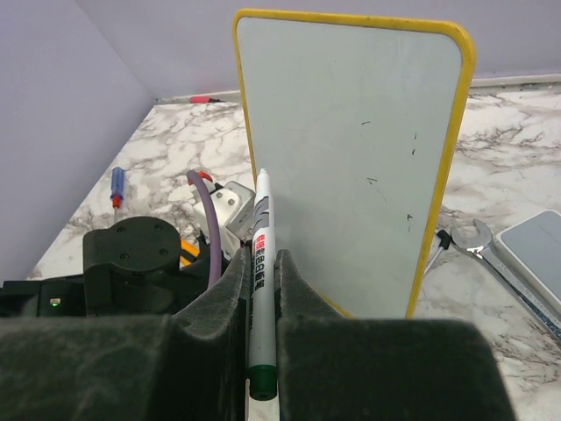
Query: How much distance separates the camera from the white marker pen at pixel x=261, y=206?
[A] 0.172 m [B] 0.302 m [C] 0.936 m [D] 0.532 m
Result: [A]
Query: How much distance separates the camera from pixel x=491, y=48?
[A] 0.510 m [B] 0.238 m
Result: [A]
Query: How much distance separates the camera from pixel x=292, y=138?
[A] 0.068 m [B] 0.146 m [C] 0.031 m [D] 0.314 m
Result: [D]
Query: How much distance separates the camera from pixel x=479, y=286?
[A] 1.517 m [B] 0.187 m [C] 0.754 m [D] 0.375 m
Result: [D]
